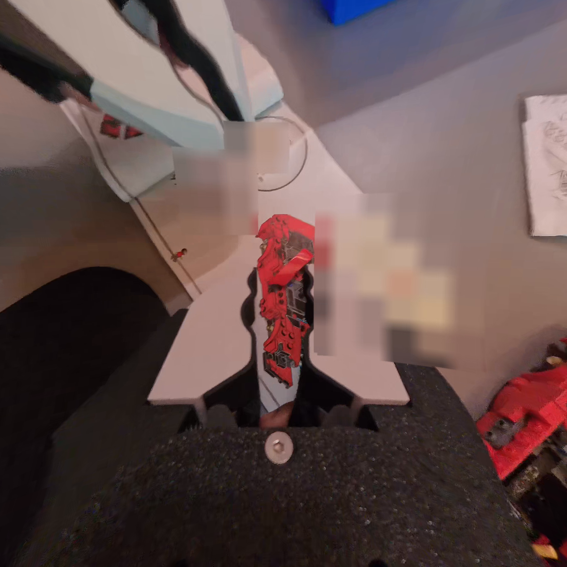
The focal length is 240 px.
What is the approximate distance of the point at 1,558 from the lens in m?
0.115

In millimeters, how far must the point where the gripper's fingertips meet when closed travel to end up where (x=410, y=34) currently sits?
193

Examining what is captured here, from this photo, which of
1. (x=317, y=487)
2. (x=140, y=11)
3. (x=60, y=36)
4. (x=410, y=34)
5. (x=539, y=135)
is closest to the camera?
(x=317, y=487)

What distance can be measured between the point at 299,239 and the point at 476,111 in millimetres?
145

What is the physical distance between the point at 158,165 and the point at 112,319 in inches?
3.97

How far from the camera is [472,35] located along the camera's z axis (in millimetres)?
165

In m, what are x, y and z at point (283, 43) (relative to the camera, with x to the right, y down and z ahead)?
(0.000, -0.177, 0.176)

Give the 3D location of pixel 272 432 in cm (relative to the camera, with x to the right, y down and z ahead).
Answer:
(-0.2, 3.3, 5.2)

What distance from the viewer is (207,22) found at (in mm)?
89

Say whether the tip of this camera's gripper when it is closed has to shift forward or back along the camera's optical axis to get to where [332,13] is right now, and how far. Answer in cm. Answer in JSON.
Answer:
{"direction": "forward", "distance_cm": 2.3}

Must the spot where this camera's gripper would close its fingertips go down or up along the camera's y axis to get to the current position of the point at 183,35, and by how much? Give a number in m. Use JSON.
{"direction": "up", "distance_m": 0.082}

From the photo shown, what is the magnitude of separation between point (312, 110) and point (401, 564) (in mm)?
209

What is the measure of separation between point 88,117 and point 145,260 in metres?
0.111

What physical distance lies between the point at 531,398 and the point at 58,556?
17.0 cm

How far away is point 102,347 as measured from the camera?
13.1cm

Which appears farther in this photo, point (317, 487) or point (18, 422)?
point (18, 422)

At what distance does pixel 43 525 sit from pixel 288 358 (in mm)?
108

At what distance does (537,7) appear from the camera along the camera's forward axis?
16.5cm

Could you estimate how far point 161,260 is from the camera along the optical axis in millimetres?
156

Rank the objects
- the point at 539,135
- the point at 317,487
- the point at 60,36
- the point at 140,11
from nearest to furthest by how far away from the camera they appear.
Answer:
the point at 317,487
the point at 60,36
the point at 140,11
the point at 539,135

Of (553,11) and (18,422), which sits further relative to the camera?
(553,11)

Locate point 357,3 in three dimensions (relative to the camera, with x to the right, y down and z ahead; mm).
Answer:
(51, -192, 163)

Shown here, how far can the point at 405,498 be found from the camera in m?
0.043

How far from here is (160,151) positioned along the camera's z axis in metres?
0.153

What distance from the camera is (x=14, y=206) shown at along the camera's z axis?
0.559ft

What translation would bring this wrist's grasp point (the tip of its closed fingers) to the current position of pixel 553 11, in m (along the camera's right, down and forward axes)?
(0.187, -0.177, 0.019)

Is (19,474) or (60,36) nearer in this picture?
(60,36)
